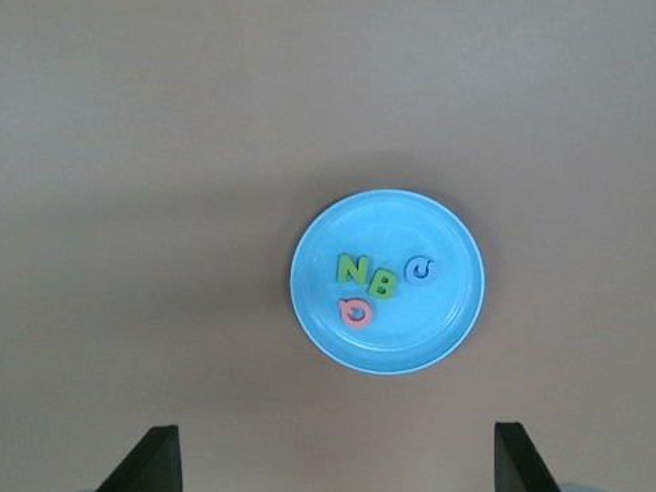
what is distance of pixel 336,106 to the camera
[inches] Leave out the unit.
20.9
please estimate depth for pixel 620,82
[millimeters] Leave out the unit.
495
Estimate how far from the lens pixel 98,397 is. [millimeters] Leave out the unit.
636
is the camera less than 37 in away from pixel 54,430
Yes.
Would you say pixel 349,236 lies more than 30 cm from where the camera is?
Yes.
